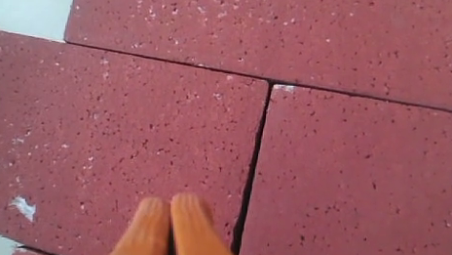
Q: Is the fingertip distance to the brick near [365, 236] shorter than 280 millimetres? True or false?
A: true
